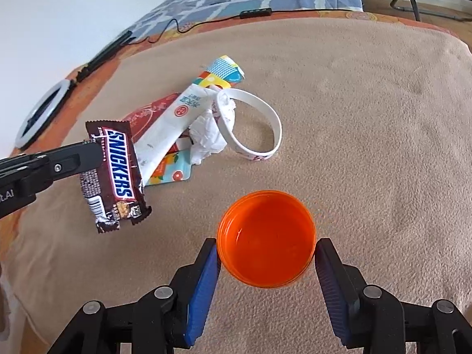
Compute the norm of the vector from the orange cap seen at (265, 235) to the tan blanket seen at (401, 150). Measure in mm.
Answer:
147
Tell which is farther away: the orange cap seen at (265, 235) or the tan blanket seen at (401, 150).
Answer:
tan blanket
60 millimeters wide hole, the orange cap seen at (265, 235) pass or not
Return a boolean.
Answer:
True
